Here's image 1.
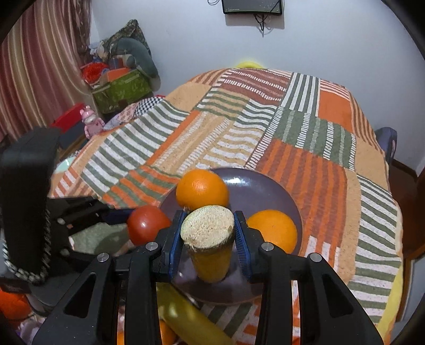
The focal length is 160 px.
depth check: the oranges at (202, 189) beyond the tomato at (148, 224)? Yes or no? yes
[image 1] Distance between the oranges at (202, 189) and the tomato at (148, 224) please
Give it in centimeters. 7.1
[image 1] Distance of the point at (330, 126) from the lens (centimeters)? 30.1
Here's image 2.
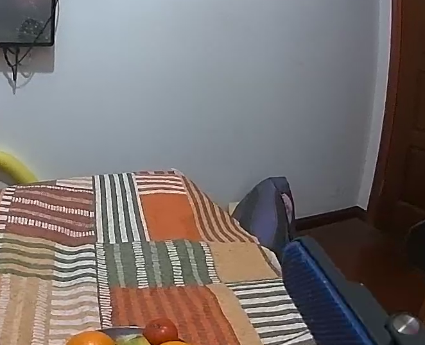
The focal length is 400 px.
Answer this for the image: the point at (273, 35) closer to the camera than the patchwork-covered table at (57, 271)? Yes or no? no
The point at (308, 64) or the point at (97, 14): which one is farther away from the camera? point at (308, 64)
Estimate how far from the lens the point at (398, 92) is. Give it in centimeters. 216.1
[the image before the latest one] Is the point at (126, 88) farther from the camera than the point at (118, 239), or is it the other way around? point at (126, 88)
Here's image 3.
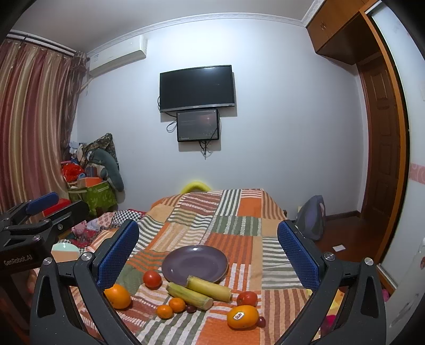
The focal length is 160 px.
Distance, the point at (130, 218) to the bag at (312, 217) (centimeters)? 157.4
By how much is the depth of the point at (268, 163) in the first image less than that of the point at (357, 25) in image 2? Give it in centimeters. 181.1
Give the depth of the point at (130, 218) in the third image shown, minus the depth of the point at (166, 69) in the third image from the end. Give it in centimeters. -23.5
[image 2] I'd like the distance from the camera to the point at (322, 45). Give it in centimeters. 198.7
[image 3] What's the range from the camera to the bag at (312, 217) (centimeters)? 130.2
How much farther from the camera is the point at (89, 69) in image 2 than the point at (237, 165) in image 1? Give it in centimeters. 117.9
